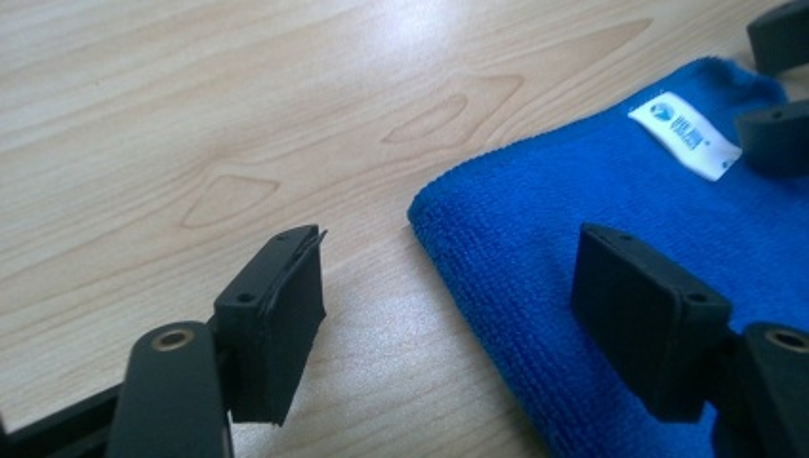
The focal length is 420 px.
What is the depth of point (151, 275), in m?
0.117
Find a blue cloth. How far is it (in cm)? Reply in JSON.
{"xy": [498, 214], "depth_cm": 10.1}
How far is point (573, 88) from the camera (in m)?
0.158
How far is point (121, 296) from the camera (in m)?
0.114
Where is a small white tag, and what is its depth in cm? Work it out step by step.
Pixel: (670, 119)
Opposite edges: (650, 102), (726, 169)
Size in pixels = sqrt((726 - 650)^2 + (169 - 102)^2) = 101 px
Actual size: about 3.3 cm
Distance from the camera = focal length * actual size / size in pixels = 420 * 3.3 / 101 = 13.7 cm
